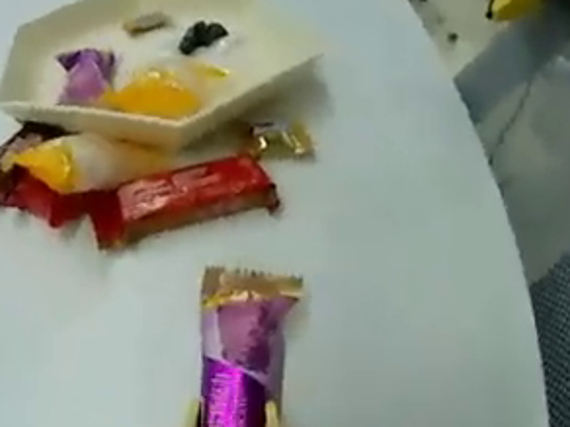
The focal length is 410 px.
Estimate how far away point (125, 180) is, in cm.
18.9
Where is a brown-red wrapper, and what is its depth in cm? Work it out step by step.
Position in the image: (178, 197)
Opposite edges: (92, 221), (270, 178)
Apparent size = sqrt((270 - 92)**2 + (221 - 178)**2) = 183 px
Physical size ~ 8.6 cm
Depth = focal length * physical size / apparent size = 410 * 8.6 / 183 = 19.3 cm
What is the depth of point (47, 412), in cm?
14.2
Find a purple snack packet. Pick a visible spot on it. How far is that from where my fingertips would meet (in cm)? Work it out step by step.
Where the fingertips would meet: at (217, 424), depth ~ 12.4 cm
Purple snack packet: at (246, 305), depth ~ 15.8 cm
Ahead = object depth - fingertip depth = 15.8 - 12.4 = 3.4 cm
Right of the fingertips ~ 1.1 cm
Down from the fingertips ~ -3.5 cm
Total distance = sqrt(ahead**2 + right**2 + down**2) = sqrt(3.4**2 + 1.1**2 + (-3.5)**2) = 5.0 cm
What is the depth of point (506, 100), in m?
0.263
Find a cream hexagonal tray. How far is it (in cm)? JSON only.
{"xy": [264, 51], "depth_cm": 27.1}
